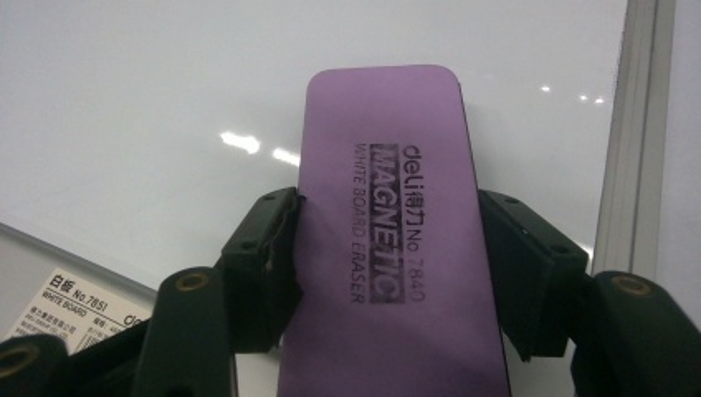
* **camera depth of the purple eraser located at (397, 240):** 0.084 meters.
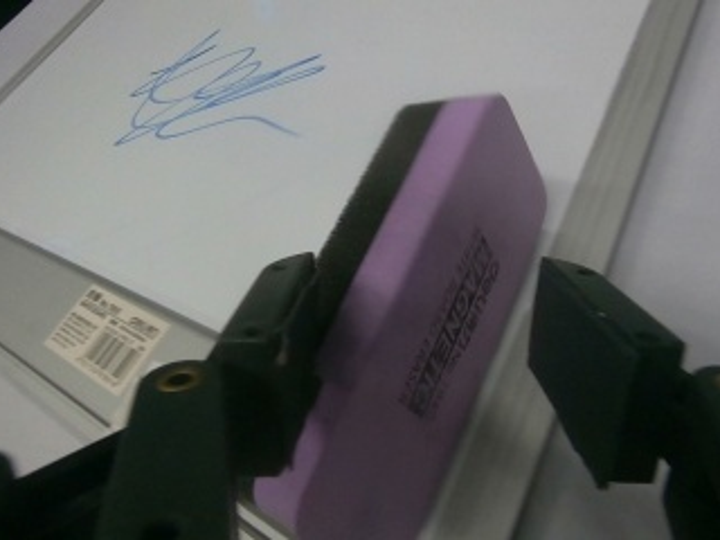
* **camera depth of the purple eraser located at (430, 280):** 0.094 meters.
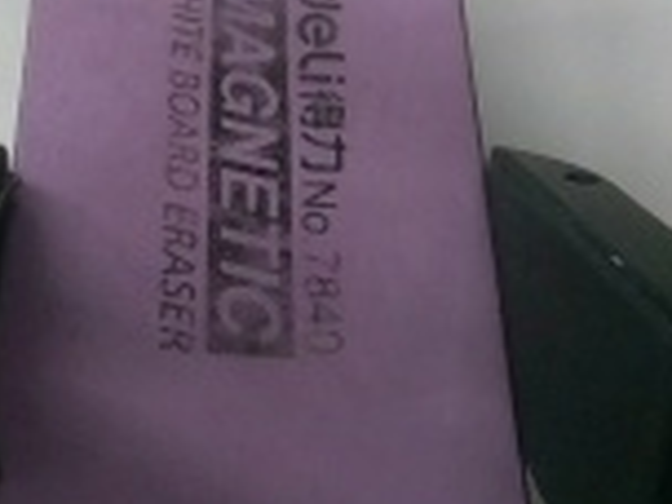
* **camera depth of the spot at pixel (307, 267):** 0.085 meters.
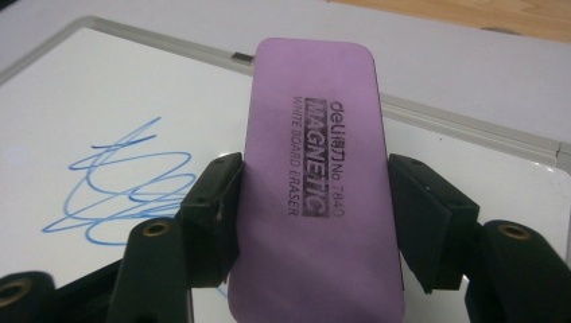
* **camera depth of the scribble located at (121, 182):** 0.187 meters.
